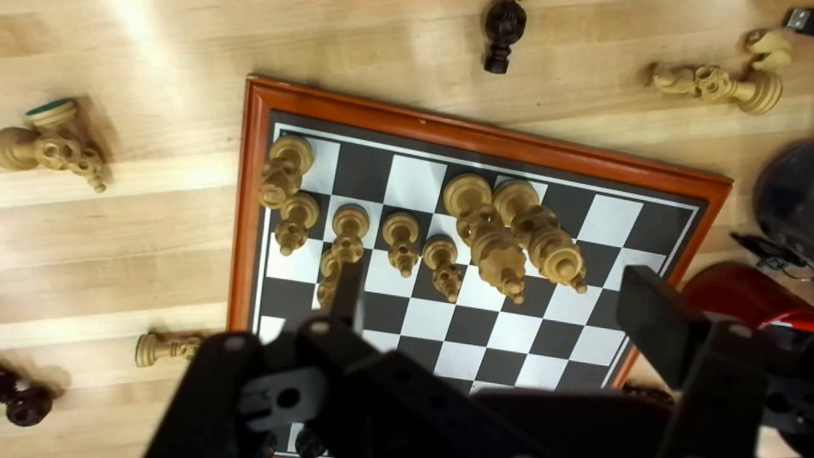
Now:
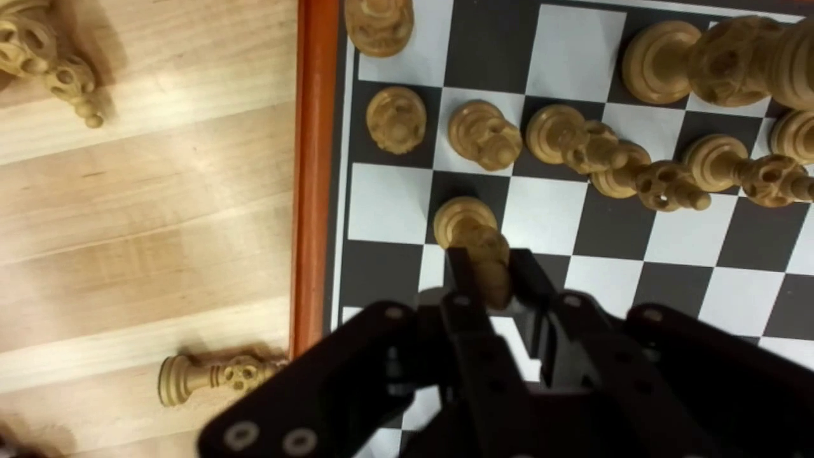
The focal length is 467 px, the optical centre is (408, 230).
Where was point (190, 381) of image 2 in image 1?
[157, 351]
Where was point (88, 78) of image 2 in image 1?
[98, 163]
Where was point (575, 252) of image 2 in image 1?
[412, 295]
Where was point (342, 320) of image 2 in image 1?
[260, 322]
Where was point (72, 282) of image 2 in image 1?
[77, 281]
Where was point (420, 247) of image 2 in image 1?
[313, 284]
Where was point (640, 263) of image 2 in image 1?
[453, 306]
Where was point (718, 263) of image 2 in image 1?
[502, 310]
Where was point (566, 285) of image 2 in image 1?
[407, 314]
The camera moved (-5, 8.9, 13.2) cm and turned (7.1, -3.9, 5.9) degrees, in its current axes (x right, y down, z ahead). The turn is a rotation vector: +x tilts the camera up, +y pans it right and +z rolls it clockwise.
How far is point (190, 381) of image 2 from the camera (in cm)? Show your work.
Match in image 1: (157, 351)
Lens distortion: small
Without the rotation = (157, 351) rotated by (-7.1, 3.9, -5.9) degrees = (203, 434)
Shift in y = 434 - 381 = 53 px
Pixels from centre = 434 - 230 = 204 px
Depth = (focal length * move down - pixels from centre * move ahead) / shift = (467 * 8.9 - 204 * 13.2) / 53 = (4156.3 - 2692.8) / 53 = 1463.5 / 53 = 27.6 cm
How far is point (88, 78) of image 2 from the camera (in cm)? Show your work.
Match in image 1: (98, 163)
Lens distortion: small
Without the rotation = (98, 163) rotated by (-7.1, 3.9, -5.9) degrees = (141, 252)
Shift in y = 252 - 78 = 174 px
Pixels from centre = 252 - 230 = 22 px
Depth = (focal length * move down - pixels from centre * move ahead) / shift = (467 * 8.9 - 22 * 13.2) / 174 = (4156.3 - 290.4) / 174 = 3865.9 / 174 = 22.2 cm
